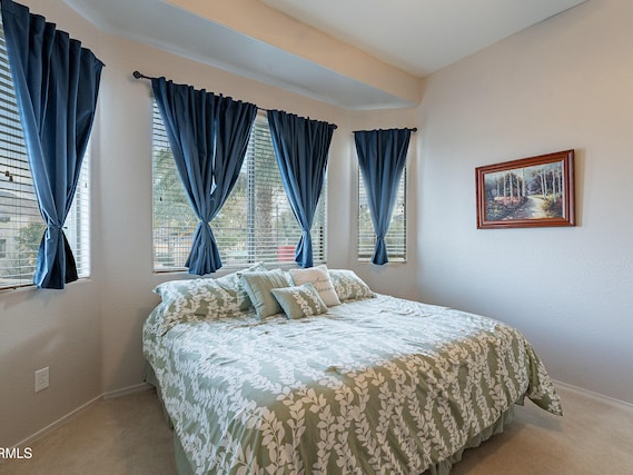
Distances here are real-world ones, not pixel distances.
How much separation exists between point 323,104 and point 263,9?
1235 mm

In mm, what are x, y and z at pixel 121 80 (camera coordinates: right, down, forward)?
(-1516, -1219, 2401)

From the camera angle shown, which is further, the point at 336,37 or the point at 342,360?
the point at 336,37

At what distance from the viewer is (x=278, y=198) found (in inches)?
130

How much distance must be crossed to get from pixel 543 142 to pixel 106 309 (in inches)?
149

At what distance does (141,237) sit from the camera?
2.48 meters

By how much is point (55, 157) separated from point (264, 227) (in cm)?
174

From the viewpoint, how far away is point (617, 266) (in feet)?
7.73

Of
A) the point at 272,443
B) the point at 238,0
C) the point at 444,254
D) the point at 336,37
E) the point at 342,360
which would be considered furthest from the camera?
the point at 444,254

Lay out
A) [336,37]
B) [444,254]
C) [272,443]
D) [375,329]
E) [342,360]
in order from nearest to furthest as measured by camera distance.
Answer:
[272,443] → [342,360] → [375,329] → [336,37] → [444,254]

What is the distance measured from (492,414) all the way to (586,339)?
1.40m

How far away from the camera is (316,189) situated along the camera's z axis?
134 inches

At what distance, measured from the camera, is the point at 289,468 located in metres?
1.03

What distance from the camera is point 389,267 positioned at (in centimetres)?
373

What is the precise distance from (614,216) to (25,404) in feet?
13.4

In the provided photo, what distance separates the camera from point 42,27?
5.91 ft

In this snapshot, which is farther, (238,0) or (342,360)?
(238,0)

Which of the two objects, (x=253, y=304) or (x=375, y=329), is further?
(x=253, y=304)

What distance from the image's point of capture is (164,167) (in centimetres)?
262

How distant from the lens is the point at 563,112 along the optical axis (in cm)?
260

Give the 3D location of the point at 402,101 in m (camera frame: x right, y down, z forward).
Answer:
(0.96, -1.53, 3.57)

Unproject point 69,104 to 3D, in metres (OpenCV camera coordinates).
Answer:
(-1.59, -0.86, 1.98)

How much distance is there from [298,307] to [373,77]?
95.6 inches
